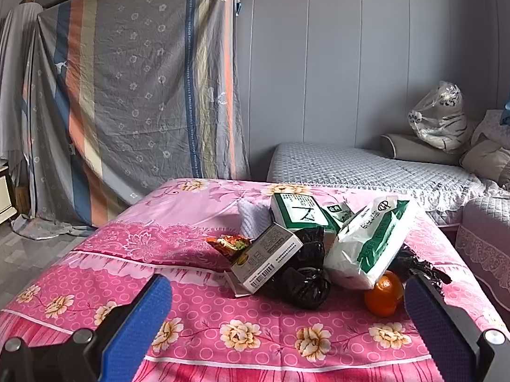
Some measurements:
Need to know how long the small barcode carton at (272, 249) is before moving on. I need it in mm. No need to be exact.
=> Roughly 95 mm.
